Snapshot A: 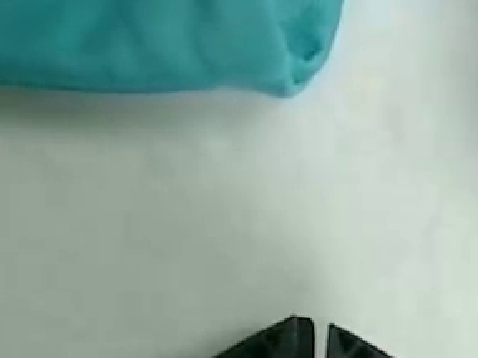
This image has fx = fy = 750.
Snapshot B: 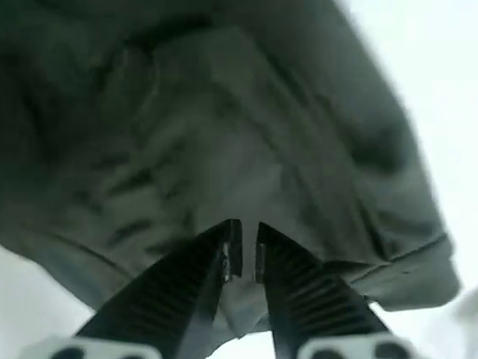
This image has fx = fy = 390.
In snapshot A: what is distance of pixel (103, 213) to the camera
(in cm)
12.6 cm.
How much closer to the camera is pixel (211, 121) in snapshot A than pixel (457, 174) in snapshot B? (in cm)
4.3 cm.
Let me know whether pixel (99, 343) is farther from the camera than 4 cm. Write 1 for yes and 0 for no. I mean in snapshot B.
1
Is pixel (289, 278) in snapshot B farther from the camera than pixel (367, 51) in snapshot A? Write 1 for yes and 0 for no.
0
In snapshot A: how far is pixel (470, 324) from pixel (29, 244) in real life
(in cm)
7.4 cm.
